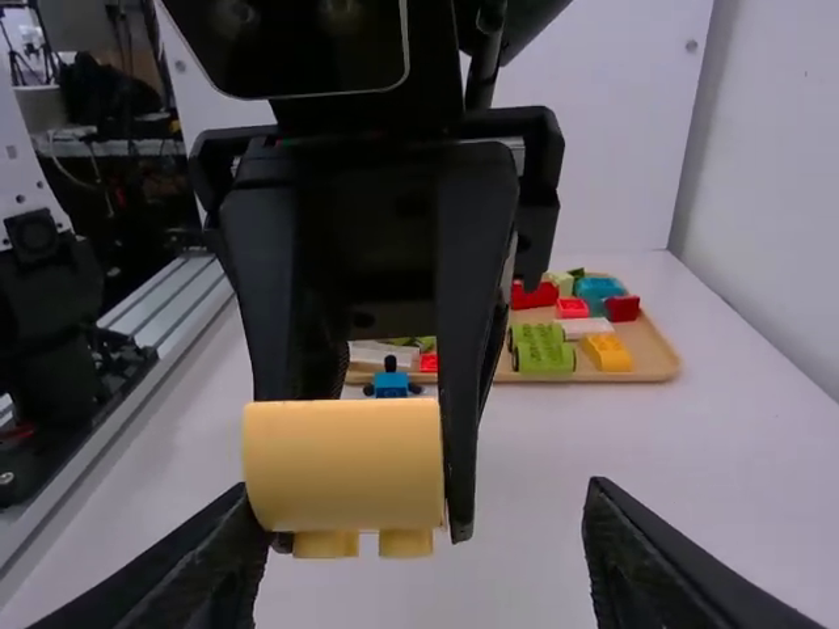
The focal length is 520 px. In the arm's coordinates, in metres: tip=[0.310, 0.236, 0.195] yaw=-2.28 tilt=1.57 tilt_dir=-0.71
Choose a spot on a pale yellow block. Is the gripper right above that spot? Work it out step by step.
Pale yellow block: at (331, 464)
Where the gripper would land: (424, 509)
Error right in the picture ≈ -0.015 m
Error up in the picture ≈ -0.009 m, ignoring height (the point only appears above the landing spot because of the viewpoint)
Picture right, in the arm's axes = (cos(yaw), sin(yaw)) = (cos(-2.28), sin(-2.28)) = (-0.651, -0.759)
Picture up, in the arm's axes = (-sin(yaw), cos(yaw)) = (0.759, -0.651)
Move = error right × picture right + error up × picture up = -0.015 × (-0.651, -0.759) + (-0.009) × (0.759, -0.651) = (0.003, 0.017) m
Target = tip + move = (0.310, 0.236) + (0.003, 0.017) = (0.313, 0.253) m
Length of the move = √(0.003² + 0.017²) = 0.017 m
Lined up (within 0.02 m)? 0.017 < 0.02, so yes
